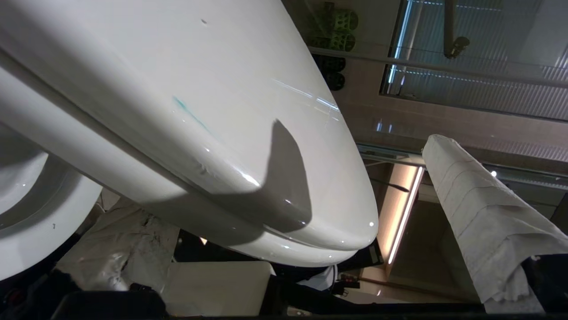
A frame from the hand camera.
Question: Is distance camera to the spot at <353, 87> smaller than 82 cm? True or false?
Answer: False

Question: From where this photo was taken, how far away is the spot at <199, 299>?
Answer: 42.1 cm

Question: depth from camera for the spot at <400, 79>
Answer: 164.5 cm

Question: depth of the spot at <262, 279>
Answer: 39.5 cm

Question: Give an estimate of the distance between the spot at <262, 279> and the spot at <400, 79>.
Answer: 156.8 cm

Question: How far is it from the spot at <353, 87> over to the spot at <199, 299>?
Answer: 153.7 cm

